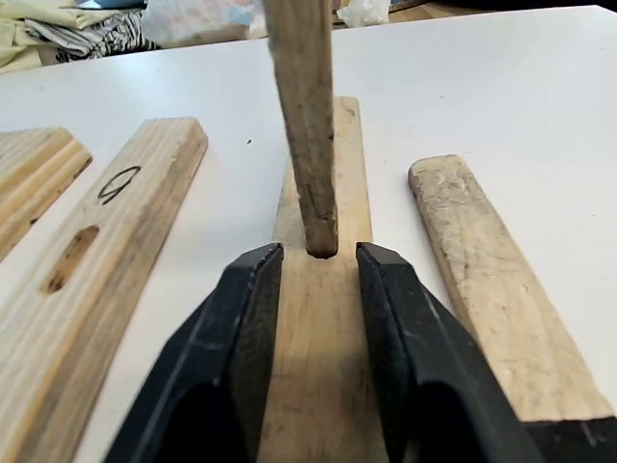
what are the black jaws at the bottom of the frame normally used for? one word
Gripping
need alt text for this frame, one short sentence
A gripper's black fingers on either side of a wooden board, with more wood pieces nearby.
What's the camera's distance to the surface at x=20, y=199? Tell me briefly.
I'd estimate 15.0 centimetres.
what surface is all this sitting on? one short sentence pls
It's all on a plain white tabletop.
The surface at x=465, y=157 closer than the surface at x=544, y=359? Answer yes or no.
No.
Calculate the distance from the surface at x=317, y=177 to the wooden leg at pixel x=126, y=213. Tell me briefly.
~9.0 centimetres
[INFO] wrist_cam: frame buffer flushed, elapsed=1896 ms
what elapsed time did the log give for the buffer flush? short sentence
The log gives an elapsed time of 1896 ms.
How much larger is the depth of the wooden leg at pixel x=126, y=213 than that of the surface at x=317, y=177? Tell me briefly.
It's 4.6 centimetres deeper.
